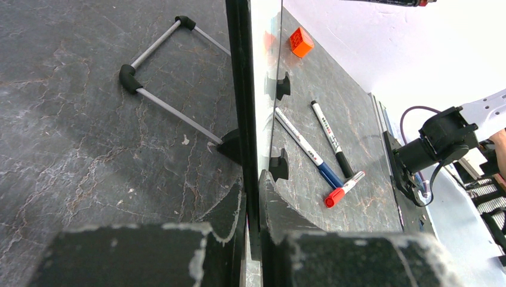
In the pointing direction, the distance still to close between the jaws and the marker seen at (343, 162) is 14.1 cm.
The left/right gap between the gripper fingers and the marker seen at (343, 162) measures 13.0 cm right.
